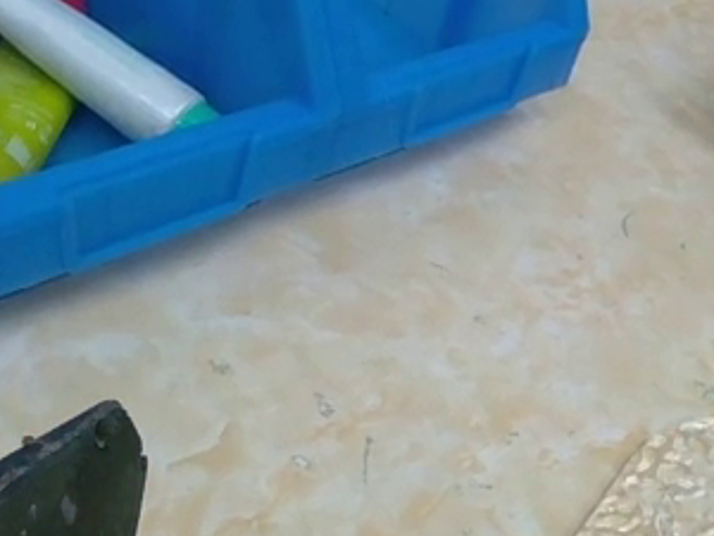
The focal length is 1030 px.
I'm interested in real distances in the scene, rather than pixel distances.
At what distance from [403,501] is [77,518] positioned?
0.704 feet

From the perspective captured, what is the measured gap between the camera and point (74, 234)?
33.5cm

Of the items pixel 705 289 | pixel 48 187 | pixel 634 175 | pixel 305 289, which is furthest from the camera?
pixel 634 175

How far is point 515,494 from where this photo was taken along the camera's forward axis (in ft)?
1.116

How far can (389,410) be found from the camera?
356 millimetres

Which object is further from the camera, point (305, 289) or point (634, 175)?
point (634, 175)

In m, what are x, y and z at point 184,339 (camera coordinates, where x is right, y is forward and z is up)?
(-0.059, 0.362, -0.025)

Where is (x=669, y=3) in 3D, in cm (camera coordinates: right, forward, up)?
(20.0, 64.5, 16.8)

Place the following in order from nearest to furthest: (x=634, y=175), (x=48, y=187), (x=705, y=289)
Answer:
1. (x=48, y=187)
2. (x=705, y=289)
3. (x=634, y=175)

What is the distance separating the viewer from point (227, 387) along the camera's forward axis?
0.351m

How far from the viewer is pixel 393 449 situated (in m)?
0.344

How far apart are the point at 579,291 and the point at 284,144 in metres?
0.138

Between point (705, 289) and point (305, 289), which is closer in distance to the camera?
point (305, 289)

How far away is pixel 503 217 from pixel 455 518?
0.160m

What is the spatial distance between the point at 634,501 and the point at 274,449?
124 millimetres

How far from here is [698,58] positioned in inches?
23.51

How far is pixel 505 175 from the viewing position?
18.59 inches

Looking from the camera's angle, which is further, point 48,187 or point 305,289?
point 305,289

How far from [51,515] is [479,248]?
326mm

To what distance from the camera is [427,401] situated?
0.363 m

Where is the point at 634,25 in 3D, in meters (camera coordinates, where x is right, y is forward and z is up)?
(0.168, 0.611, 0.146)

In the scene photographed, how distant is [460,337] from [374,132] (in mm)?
89

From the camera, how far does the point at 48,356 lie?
13.59 inches
